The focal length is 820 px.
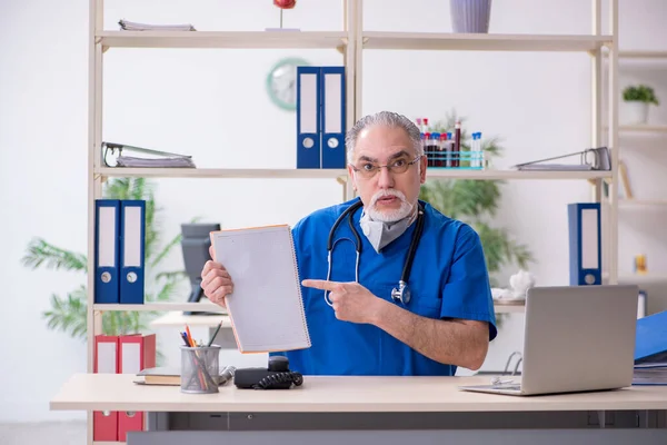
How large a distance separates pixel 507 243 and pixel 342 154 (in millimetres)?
2607

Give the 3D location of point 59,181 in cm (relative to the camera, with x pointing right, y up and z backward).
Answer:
(-182, 27, -542)

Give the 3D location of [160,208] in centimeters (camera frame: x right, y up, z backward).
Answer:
(-114, 9, -541)

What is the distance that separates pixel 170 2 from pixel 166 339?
2.24m

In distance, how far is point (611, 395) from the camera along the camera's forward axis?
165cm

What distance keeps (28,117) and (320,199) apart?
200cm

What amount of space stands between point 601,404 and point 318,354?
812 mm

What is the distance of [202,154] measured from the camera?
5484 mm

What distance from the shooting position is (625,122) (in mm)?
5301

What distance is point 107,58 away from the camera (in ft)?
18.1

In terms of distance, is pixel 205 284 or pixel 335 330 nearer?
pixel 205 284

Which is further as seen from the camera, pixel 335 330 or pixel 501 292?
pixel 501 292

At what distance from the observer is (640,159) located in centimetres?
539

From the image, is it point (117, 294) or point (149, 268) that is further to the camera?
point (149, 268)

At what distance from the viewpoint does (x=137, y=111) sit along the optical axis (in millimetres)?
5453

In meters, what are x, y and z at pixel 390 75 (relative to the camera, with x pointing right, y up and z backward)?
(0.39, 1.00, -5.54)

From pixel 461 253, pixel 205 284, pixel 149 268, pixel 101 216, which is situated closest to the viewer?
pixel 205 284

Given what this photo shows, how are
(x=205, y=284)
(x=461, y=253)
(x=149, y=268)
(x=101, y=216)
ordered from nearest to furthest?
(x=205, y=284), (x=461, y=253), (x=101, y=216), (x=149, y=268)

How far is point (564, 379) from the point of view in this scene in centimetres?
162

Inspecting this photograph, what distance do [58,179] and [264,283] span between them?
4015mm

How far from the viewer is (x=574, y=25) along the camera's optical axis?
554cm

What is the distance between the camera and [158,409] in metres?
1.50

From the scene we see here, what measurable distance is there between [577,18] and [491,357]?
236 cm
